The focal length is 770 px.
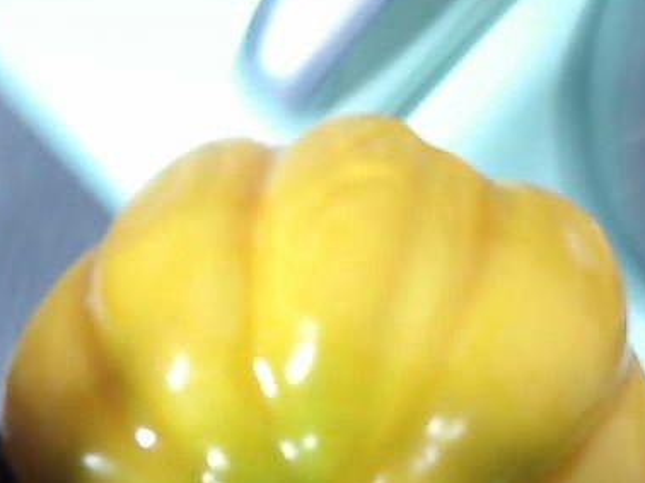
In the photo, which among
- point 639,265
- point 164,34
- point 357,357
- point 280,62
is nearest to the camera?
point 357,357

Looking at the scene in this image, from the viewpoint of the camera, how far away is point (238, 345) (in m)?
0.08

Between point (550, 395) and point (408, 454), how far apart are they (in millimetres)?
15

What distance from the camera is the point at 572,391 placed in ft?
0.26

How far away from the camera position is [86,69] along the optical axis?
21.4cm

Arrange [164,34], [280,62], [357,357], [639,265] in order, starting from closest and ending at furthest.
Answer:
[357,357] < [280,62] < [164,34] < [639,265]

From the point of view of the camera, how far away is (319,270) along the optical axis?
0.08m

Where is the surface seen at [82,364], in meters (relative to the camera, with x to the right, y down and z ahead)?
(-0.025, 0.013, 0.083)

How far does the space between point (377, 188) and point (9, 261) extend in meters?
0.28

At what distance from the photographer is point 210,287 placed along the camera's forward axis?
0.08 metres

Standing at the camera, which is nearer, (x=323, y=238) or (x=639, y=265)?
(x=323, y=238)

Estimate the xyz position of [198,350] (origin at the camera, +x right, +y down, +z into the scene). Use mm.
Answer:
(-12, 11, 75)

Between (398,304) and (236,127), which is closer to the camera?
(398,304)

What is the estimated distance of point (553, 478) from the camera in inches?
3.02

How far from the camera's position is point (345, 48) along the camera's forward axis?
172 mm

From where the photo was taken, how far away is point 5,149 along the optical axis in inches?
12.44

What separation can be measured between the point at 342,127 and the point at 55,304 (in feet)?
0.13

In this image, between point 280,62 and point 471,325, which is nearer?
point 471,325

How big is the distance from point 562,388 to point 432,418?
0.01 metres

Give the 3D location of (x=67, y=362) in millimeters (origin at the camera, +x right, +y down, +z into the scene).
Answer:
(-27, 13, 84)

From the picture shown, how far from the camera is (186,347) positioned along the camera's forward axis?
75 mm

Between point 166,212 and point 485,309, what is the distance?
36 millimetres

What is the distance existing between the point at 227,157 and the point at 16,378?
0.03 m
